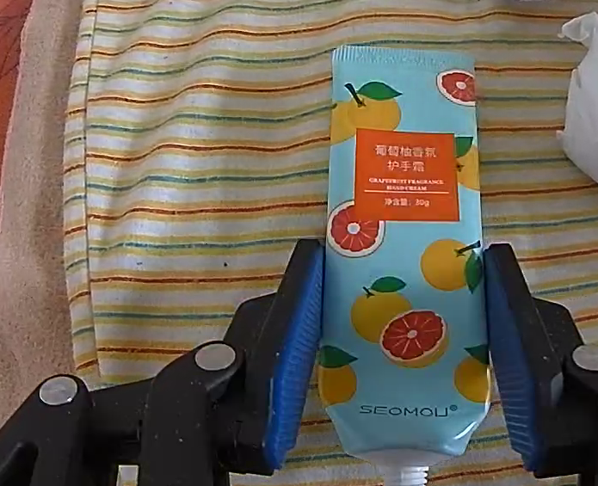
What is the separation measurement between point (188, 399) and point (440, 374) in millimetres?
54

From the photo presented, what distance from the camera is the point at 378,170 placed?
11.8 cm

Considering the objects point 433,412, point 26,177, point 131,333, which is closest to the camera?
point 433,412

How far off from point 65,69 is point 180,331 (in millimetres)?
92

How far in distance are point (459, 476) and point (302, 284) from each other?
0.065 meters

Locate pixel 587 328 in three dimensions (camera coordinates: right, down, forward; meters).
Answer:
(0.072, 0.025, 0.122)

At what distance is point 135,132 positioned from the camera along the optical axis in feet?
0.476

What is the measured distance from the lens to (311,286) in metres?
0.104

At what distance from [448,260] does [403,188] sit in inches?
0.75

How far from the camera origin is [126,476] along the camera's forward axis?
0.120 m

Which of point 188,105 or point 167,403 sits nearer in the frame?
point 167,403

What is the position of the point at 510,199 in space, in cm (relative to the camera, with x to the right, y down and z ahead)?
(5.5, -1.0, 13.0)

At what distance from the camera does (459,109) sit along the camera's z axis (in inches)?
4.75

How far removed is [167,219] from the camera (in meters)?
0.138

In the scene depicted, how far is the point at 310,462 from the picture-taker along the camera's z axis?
123 millimetres

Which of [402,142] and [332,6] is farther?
[332,6]

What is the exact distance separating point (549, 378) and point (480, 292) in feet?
0.119

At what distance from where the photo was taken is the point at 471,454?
12.0 centimetres

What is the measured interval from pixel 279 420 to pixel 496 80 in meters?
0.109

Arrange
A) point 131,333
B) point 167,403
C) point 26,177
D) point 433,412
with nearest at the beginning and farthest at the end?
point 167,403
point 433,412
point 131,333
point 26,177

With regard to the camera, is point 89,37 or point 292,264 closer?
point 292,264

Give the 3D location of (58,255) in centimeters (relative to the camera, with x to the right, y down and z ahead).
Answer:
(-7.1, 0.7, 14.5)

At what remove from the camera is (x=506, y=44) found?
0.137m
